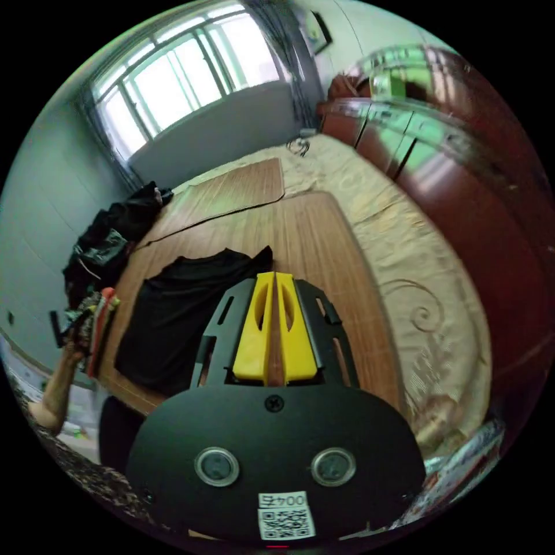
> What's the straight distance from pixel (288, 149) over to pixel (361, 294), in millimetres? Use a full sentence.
The vector from pixel (288, 149) to pixel (361, 294) has a length of 1341mm.
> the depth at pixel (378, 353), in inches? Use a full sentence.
Along the camera's viewing axis, pixel (378, 353) is 10.9in out.
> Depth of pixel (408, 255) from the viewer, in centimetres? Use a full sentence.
Along the camera's viewing axis, pixel (408, 255) is 33.1cm out.
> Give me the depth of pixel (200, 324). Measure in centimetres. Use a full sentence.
The estimated depth of pixel (200, 324) from the camera is 41.9cm.
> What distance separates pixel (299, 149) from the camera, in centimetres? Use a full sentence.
In camera coordinates, pixel (299, 149) has a depth of 100.2cm.
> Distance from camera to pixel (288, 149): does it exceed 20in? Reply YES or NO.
YES
